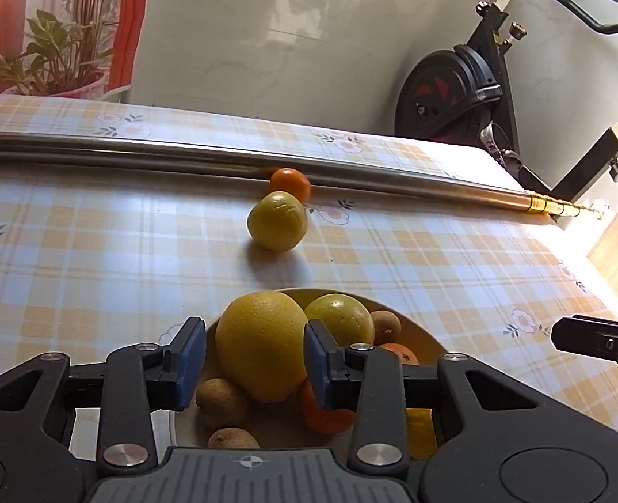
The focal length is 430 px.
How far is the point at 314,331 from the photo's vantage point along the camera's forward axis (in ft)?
0.450

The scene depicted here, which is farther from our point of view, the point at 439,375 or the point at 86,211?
the point at 86,211

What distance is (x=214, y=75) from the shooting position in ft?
4.550

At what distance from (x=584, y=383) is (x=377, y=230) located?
266 millimetres

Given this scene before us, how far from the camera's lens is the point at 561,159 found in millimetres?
1195

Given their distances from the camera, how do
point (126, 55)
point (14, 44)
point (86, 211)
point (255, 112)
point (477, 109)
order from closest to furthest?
point (86, 211), point (14, 44), point (126, 55), point (477, 109), point (255, 112)

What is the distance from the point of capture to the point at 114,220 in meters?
0.314

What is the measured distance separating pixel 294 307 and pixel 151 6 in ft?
4.244

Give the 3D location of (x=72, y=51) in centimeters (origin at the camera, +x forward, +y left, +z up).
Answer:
(85.3, 56.7, 48.8)

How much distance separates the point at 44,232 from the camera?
27.8cm

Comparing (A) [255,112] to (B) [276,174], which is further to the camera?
(A) [255,112]

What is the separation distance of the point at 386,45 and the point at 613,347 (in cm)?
155.5

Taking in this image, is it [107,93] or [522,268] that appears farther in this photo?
[107,93]

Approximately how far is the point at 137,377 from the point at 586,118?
56.36 inches

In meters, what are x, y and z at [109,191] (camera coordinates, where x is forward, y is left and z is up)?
(0.335, 0.168, 0.050)

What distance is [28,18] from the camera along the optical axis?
69.2 centimetres

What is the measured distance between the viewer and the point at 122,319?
0.829 ft

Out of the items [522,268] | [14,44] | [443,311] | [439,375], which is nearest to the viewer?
[439,375]

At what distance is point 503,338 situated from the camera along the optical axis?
0.358m

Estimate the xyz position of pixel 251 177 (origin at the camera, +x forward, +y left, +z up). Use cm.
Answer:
(40.3, 5.4, 7.0)

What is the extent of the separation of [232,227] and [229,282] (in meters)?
0.062

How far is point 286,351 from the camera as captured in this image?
0.218 m

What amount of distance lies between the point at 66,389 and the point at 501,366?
13.30 inches
